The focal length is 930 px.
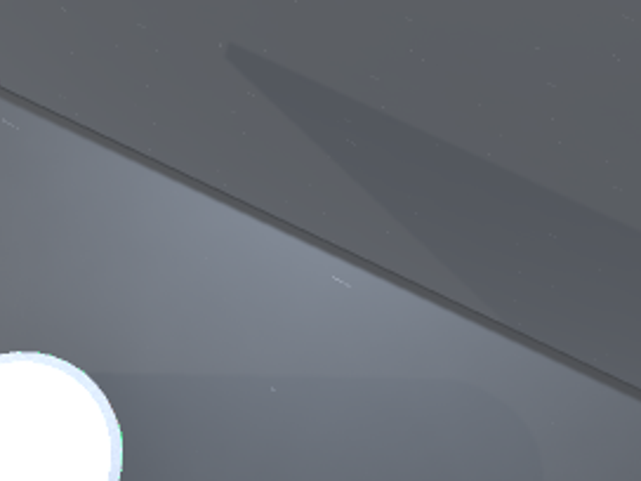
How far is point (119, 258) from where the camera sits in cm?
45.5

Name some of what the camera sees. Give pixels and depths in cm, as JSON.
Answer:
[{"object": "can", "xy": [17, 458], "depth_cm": 32.4}]

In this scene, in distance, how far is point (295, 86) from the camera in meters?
0.761

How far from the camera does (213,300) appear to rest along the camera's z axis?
18.14 inches

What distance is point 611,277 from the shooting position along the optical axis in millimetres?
878

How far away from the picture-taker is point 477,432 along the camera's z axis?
1.556 ft

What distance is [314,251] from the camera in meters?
0.477
